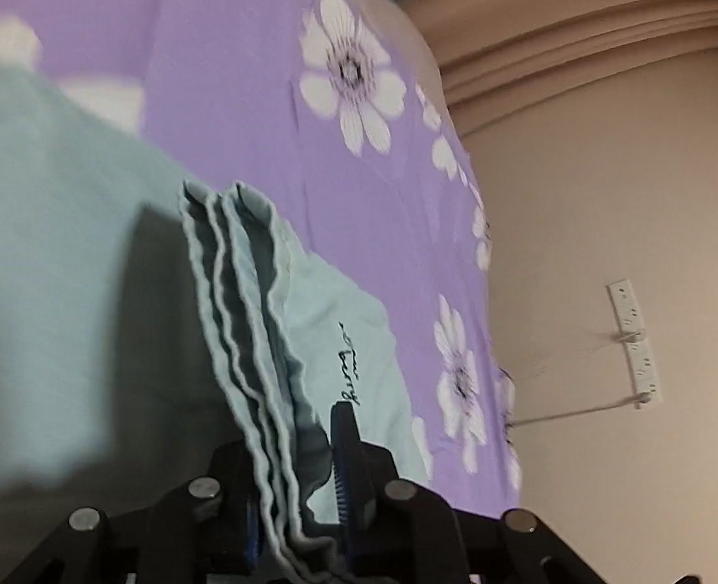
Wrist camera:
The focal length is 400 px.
closer one? the point at (24,310) / the point at (353,504)
=> The point at (353,504).
Estimate how far from the lens the pants at (242,343) is. (in cm) A rough figure will do. Don't use digits.
=> Eleven centimetres.
Looking at this photo, is the point at (477,175) farther from the camera than the point at (124,343)?
=> Yes.
If I'm looking through this camera, how far away is the point at (614,95) (cm)? A rough figure will do. Don't use digits.
=> One hundred thirty-one centimetres.
How much farther than the point at (153,313) is the point at (606,277) from the camera (cm)? A rough figure will do. Don't use digits.
=> One hundred four centimetres.
Next, the distance between the point at (124,343) and the point at (353,504). (in cm) A rough figure will do. Don't use digits.
=> Eleven centimetres.
How far off is the point at (606,277) from the pants at (242,343) (cm)? A rough figure will do. Don't use digits.
=> One hundred forty-one centimetres.
